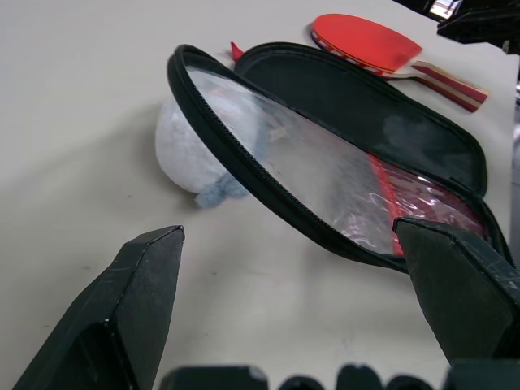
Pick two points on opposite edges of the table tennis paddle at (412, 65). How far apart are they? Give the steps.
True size ≈ 22.7 cm
Edge pixels: (315, 19), (484, 99)
Size in the image = sqrt((484 - 315)^2 + (99 - 19)^2) = 187 px
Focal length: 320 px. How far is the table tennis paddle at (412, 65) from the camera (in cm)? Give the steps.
Distance from the camera = focal length * true size / size in the image = 320 * 22.7 / 187 = 38.8 cm
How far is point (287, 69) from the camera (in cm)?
32.3
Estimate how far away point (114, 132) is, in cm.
21.2
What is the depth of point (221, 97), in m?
0.17
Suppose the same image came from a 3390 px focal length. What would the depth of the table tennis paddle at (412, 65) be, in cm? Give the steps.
Distance from the camera = focal length * true size / size in the image = 3390 * 22.7 / 187 = 411.5 cm
